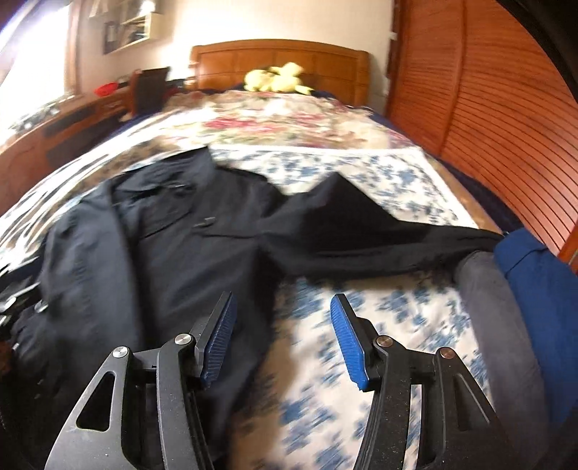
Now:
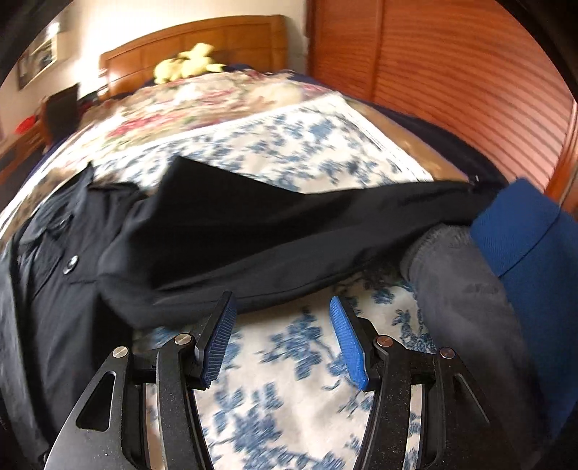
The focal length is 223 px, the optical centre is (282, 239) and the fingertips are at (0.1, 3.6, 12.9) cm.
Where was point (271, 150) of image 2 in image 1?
[370, 183]
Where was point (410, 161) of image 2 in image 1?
[465, 213]
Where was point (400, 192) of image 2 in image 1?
[458, 231]
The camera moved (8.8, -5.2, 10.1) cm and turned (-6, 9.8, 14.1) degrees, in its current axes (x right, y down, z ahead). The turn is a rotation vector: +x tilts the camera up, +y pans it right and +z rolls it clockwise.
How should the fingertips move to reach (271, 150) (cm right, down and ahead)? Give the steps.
In image 1: (370, 183)
Lens distortion: too large to triangulate
Estimated depth ≈ 33.1 cm
Right of the camera ≈ -1.8 cm
Down from the camera ≈ -14.1 cm
Offset = (right, down, depth) - fingertips = (-1.8, -14.1, 33.1) - (0.1, 3.6, 12.9) = (-1.9, -17.7, 20.2) cm
Between the fingers? no
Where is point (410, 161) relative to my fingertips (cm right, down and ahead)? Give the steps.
In image 1: (465, 213)
Lens distortion: too large to triangulate
Estimated depth ≈ 25.7 cm
Right of the camera ≈ 17.7 cm
Down from the camera ≈ -10.9 cm
Offset = (right, down, depth) - fingertips = (17.7, -10.9, 25.7) - (0.1, 3.6, 12.9) = (17.6, -14.5, 12.8) cm
Between the fingers? no
